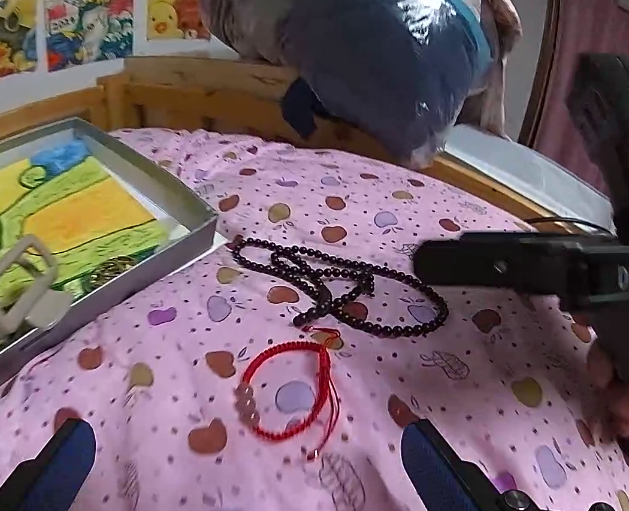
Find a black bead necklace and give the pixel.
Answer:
[336,293]

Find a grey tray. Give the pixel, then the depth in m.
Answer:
(111, 295), 0.207 m

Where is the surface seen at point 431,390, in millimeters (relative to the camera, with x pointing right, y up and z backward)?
(58, -62, -163)

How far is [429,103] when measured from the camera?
41.2 cm

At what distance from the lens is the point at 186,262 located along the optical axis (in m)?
0.262

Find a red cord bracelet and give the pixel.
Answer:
(247, 400)

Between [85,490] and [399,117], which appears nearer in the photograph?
[85,490]

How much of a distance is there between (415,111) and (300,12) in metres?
0.200

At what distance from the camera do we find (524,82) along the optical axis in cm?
222.3

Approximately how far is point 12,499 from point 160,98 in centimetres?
87.4

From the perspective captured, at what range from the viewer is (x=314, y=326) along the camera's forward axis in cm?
20.3

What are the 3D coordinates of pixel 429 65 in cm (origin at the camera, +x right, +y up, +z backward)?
(14.8, 23.4, -39.4)

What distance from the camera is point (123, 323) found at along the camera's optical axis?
7.70 inches

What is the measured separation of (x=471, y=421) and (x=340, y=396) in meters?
0.063

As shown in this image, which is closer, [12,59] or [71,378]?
[71,378]

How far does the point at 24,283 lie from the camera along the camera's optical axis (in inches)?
8.22

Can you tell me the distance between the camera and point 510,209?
458 mm

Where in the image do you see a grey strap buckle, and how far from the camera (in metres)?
(14,287), 0.203 metres

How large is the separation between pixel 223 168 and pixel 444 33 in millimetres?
330

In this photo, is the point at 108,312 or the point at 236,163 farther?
the point at 236,163

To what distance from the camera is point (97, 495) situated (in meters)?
0.105
